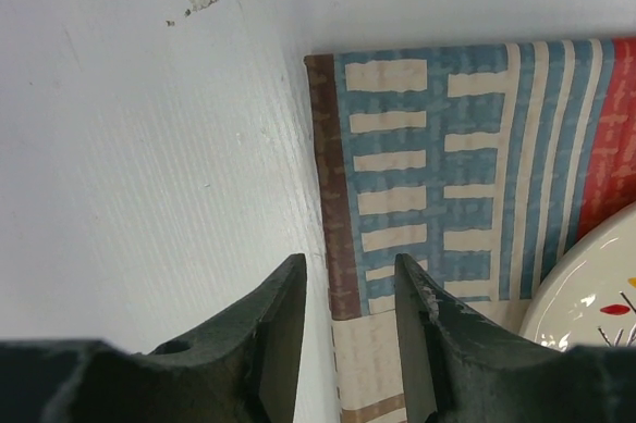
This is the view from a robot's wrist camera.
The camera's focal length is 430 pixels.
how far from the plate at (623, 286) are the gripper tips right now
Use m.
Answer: 0.145 meters
